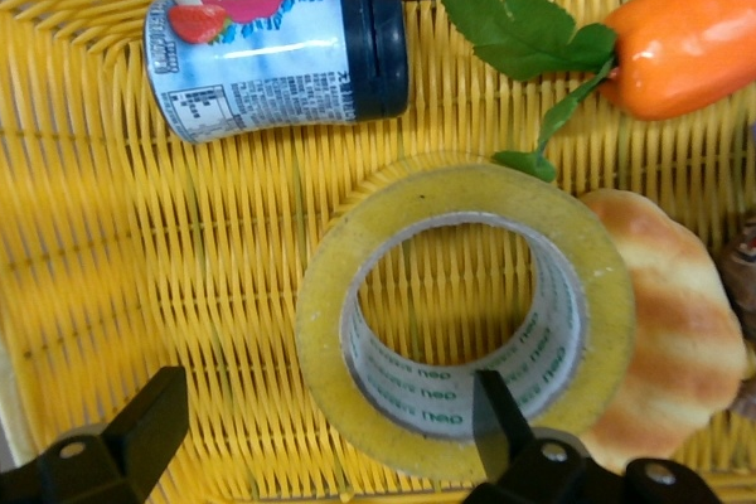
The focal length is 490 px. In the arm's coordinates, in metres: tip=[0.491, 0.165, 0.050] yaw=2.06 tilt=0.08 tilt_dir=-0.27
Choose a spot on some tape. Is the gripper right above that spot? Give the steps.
Tape: pixel (402, 408)
Going straight down, the gripper lands at: (335, 378)
Gap right in the picture: about 0.022 m
Gap up in the picture: about -0.018 m
Picture right, in the arm's axes = (cos(yaw), sin(yaw)) = (cos(2.06), sin(2.06)) = (-0.470, 0.883)
Picture up, in the arm's axes = (-sin(yaw), cos(yaw)) = (-0.883, -0.470)
Move = gap right * picture right + gap up * picture up = 0.022 * (-0.470, 0.883) + (-0.018) * (-0.883, -0.470) = (0.006, 0.028) m
Target = tip + move = (0.491, 0.165) + (0.006, 0.028) = (0.497, 0.193) m
Length of the move = sqrt(0.006^2 + 0.028^2) = 0.029 m
Lined up (within 0.02 m)? 0.029 >= 0.02, so no
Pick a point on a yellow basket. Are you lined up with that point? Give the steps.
Yellow basket: pixel (135, 251)
Going straight down, the gripper lands at: (335, 378)
Gap right in the picture: about -0.091 m
Gap up in the picture: about 0.031 m
Picture right, in the arm's axes = (cos(yaw), sin(yaw)) = (cos(2.06), sin(2.06)) = (-0.470, 0.883)
Picture up, in the arm's axes = (-sin(yaw), cos(yaw)) = (-0.883, -0.470)
Move = gap right * picture right + gap up * picture up = -0.091 * (-0.470, 0.883) + 0.031 * (-0.883, -0.470) = (0.015, -0.095) m
Target = tip + move = (0.491, 0.165) + (0.015, -0.095) = (0.506, 0.070) m
Length of the move = sqrt(0.015^2 + (-0.095)^2) = 0.096 m
Lined up (within 0.02 m)? 0.096 >= 0.02, so no
